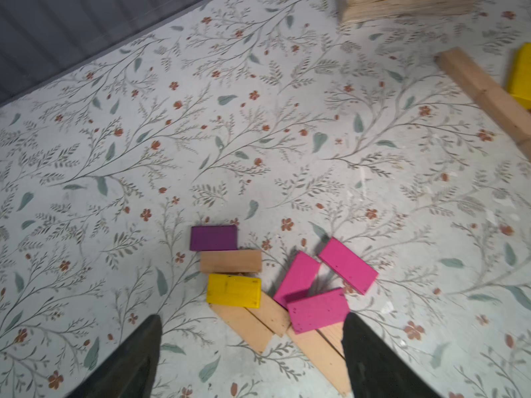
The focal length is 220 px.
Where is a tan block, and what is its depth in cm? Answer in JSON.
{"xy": [229, 261], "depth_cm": 26.8}
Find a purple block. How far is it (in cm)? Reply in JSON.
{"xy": [211, 238], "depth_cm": 27.9}
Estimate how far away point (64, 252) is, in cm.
31.5
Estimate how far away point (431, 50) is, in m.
0.33
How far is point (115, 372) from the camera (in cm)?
6.5
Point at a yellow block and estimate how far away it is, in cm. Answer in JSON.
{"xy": [231, 291], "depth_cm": 24.2}
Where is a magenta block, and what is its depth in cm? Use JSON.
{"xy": [337, 256], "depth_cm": 25.3}
